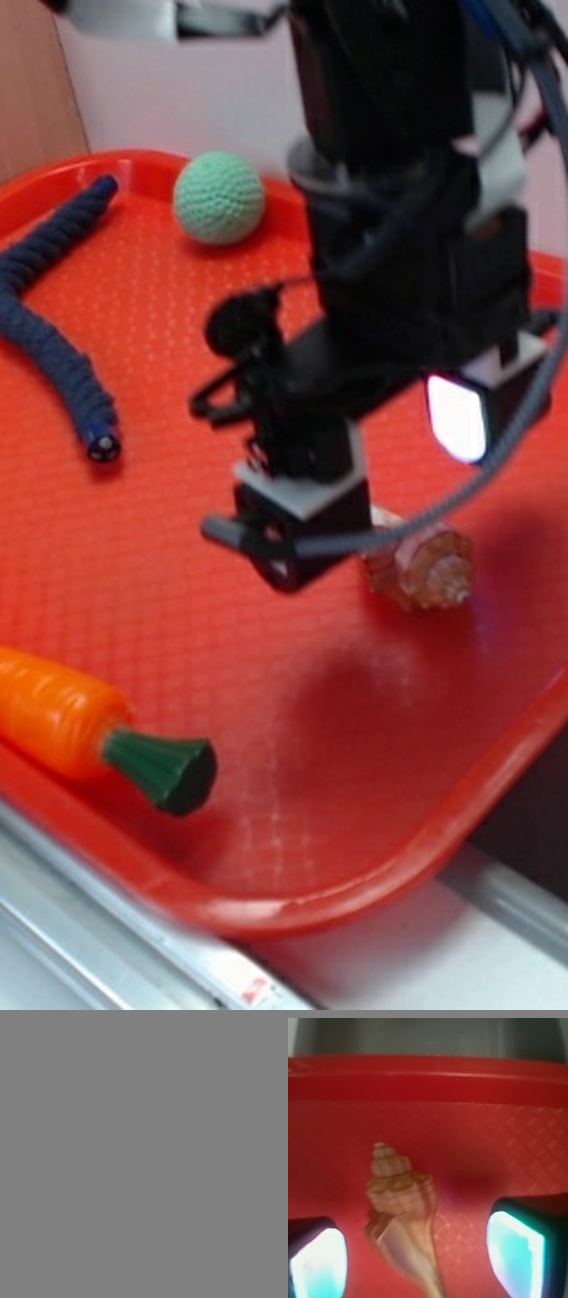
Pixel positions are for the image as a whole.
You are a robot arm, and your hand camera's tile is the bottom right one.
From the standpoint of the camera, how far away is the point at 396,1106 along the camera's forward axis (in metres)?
0.100

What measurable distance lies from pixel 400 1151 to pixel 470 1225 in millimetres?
52

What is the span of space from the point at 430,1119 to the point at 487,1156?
3.5 cm

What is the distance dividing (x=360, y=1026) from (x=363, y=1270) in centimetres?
17.9

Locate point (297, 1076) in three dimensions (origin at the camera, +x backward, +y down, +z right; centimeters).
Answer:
(-8.7, -4.0, -6.3)

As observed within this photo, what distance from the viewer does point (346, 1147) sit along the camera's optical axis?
3.82 inches

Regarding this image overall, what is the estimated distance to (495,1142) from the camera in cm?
10.1

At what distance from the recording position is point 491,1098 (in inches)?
3.91

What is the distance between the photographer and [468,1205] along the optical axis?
0.321ft

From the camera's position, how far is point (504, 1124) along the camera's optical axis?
102mm

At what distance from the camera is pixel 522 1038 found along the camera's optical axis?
138 mm

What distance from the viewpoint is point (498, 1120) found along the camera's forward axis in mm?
102

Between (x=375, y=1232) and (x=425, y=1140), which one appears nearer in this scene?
(x=375, y=1232)

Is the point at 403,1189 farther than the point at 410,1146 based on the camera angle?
No

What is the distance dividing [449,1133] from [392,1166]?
41mm

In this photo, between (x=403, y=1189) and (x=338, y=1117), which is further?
(x=338, y=1117)

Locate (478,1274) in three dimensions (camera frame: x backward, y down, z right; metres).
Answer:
(-0.096, 0.059, 0.026)
